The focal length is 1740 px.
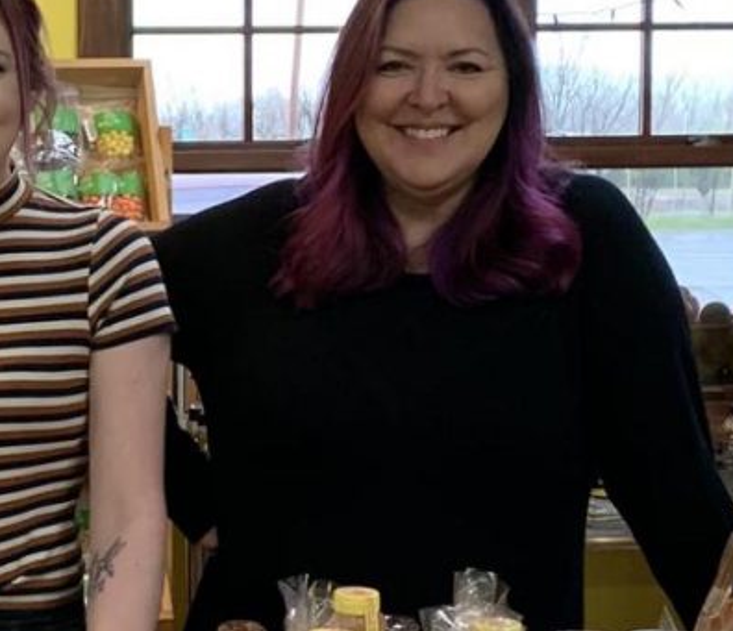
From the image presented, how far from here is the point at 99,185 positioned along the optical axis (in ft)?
10.5

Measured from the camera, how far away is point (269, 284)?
1820mm

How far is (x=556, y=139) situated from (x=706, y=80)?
36 cm

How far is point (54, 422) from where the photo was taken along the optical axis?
163 cm

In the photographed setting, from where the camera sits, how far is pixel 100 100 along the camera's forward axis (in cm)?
328

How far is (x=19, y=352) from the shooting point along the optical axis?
1.62 meters

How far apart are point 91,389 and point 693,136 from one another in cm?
241

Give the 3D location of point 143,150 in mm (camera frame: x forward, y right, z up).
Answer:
(3247, -419, 310)

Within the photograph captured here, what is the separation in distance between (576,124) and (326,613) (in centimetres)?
233

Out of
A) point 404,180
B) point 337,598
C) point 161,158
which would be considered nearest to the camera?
point 337,598

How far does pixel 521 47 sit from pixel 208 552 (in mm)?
1560

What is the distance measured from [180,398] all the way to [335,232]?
165cm

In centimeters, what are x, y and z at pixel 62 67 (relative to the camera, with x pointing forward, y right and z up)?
(315, -56, 46)

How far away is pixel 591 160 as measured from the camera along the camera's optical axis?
3719mm

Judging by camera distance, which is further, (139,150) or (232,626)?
(139,150)

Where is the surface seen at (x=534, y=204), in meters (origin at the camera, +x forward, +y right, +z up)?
(1.81, 0.17, 0.11)

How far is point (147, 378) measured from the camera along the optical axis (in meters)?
1.64

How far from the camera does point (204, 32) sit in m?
3.57

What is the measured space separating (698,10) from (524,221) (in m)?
2.12

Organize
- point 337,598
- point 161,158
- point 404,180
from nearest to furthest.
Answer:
1. point 337,598
2. point 404,180
3. point 161,158

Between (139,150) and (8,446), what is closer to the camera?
(8,446)

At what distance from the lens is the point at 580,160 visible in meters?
3.68
